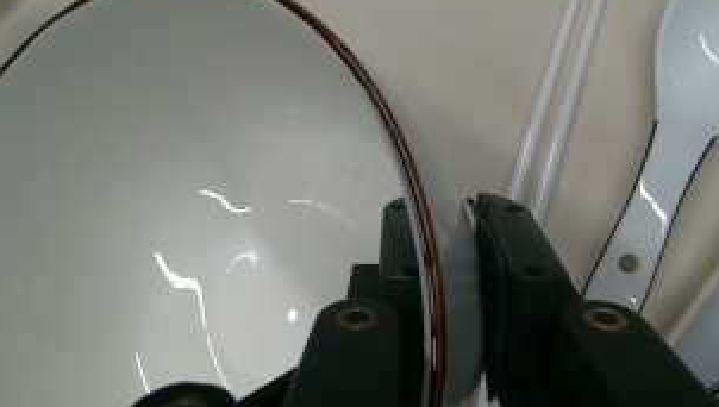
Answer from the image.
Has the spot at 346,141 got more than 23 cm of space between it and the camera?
Nope
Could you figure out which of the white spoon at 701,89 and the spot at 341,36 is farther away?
The spot at 341,36
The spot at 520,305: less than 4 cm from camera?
Nope
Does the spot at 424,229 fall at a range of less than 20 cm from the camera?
Yep
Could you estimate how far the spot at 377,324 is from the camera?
7.2 cm
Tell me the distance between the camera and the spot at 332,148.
16.4 cm
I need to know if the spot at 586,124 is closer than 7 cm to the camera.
Nope
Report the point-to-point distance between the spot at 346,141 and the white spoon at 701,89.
12.0 cm
